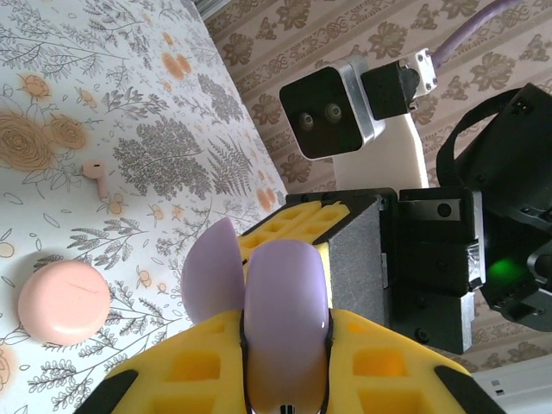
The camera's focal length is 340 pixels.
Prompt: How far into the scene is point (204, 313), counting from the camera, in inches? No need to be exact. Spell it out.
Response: four inches

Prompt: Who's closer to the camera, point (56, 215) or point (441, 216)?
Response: point (441, 216)

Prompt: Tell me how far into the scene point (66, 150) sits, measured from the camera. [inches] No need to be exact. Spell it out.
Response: ten inches

